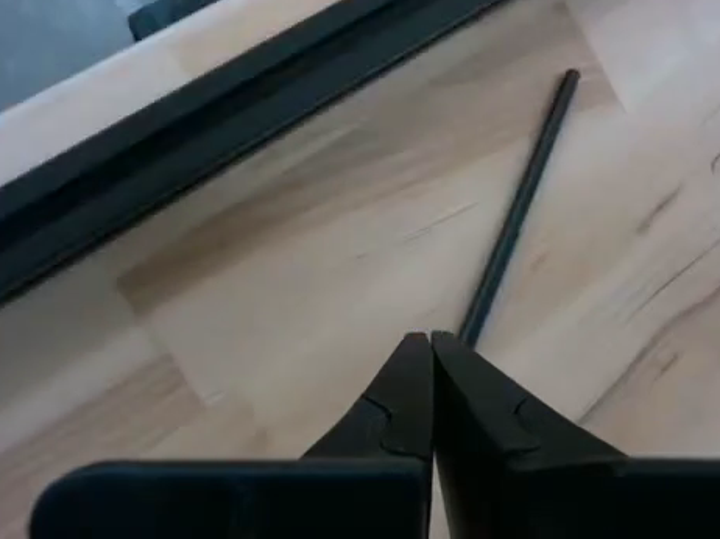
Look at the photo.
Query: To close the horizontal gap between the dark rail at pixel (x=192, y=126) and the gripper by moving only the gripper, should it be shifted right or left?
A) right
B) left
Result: B)
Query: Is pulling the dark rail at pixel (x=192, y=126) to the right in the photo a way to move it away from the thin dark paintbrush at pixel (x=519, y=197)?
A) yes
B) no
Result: B)
